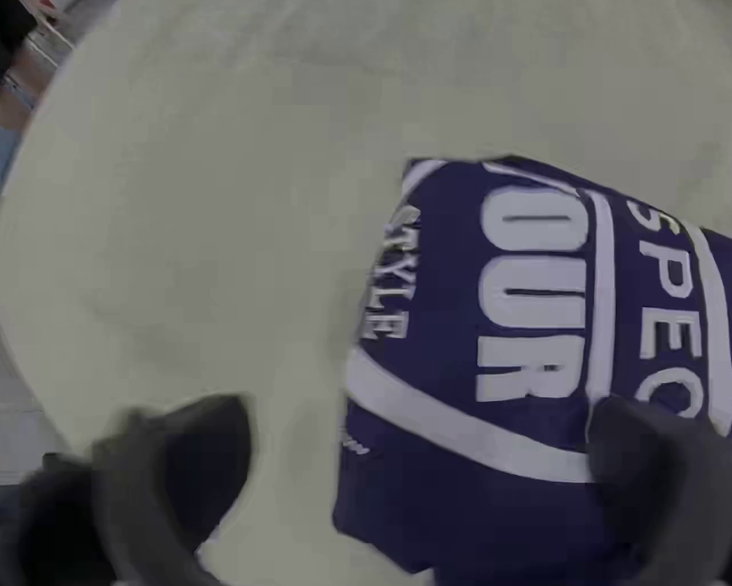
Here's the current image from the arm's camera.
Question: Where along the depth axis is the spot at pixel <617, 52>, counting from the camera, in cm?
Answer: 13.3 cm

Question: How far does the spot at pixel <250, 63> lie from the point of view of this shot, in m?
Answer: 0.177 m

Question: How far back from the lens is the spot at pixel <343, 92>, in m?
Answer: 0.160 m

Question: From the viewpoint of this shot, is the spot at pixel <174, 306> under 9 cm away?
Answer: no

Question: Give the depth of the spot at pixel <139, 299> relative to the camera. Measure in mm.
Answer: 170 mm

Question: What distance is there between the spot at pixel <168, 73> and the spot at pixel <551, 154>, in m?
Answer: 0.290 m

